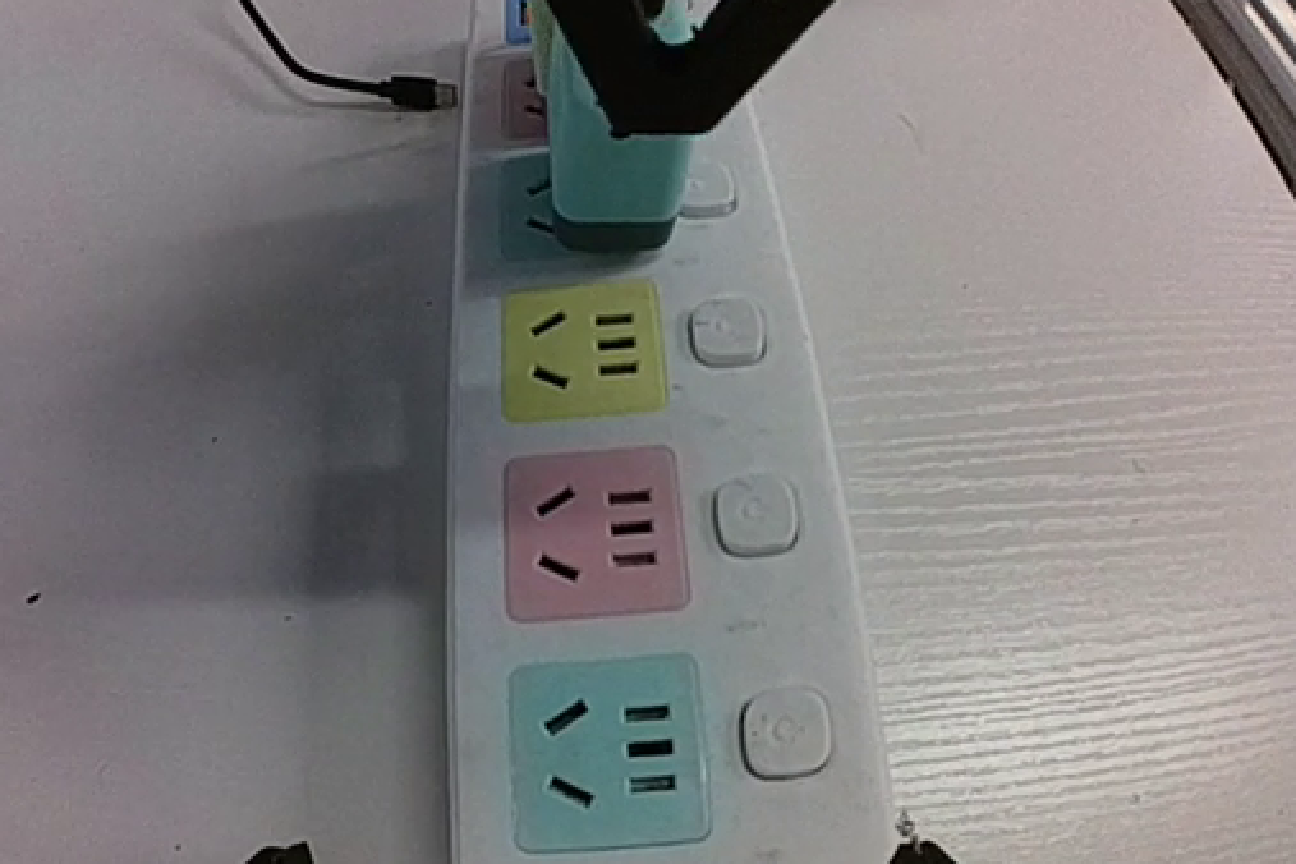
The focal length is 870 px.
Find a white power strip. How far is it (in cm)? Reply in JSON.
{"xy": [671, 798], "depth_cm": 14.1}
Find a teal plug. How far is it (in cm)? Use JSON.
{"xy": [614, 187], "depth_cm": 18.0}
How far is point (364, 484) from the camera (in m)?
0.206
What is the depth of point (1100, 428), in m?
0.198
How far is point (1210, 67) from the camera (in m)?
0.263
